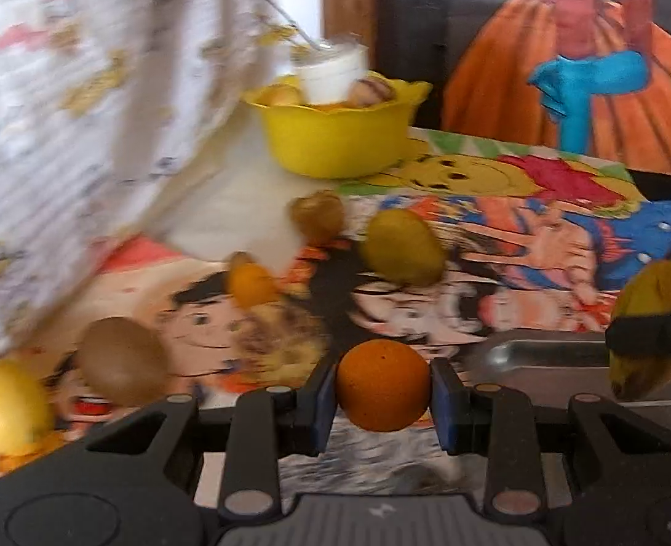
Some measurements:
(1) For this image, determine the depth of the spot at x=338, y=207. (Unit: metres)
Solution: Approximately 0.394 metres.
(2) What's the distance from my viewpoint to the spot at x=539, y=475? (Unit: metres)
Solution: Roughly 0.064 metres from the viewpoint.
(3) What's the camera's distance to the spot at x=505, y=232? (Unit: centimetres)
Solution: 39.4 centimetres, roughly.
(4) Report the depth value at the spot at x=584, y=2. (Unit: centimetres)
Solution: It's about 64.1 centimetres away.
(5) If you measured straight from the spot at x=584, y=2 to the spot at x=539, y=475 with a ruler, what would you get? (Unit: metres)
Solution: 0.892 metres
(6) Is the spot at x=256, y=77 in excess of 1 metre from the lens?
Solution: no
